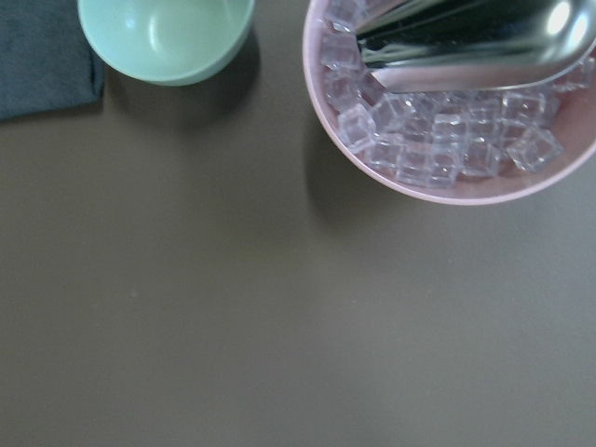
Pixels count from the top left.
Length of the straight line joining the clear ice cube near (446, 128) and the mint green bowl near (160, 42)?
They're about 9.8 inches apart.
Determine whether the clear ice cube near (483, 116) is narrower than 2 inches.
yes
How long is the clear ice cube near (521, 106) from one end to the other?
It measures roughly 1.1 inches.
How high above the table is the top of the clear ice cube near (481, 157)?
Its top is 2.0 inches up.
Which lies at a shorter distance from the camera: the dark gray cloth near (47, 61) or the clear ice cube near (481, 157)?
It looks like the clear ice cube is nearer.
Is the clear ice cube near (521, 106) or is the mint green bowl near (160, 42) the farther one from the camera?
The mint green bowl is further away.
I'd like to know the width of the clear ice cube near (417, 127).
Something like 0.8 inches.
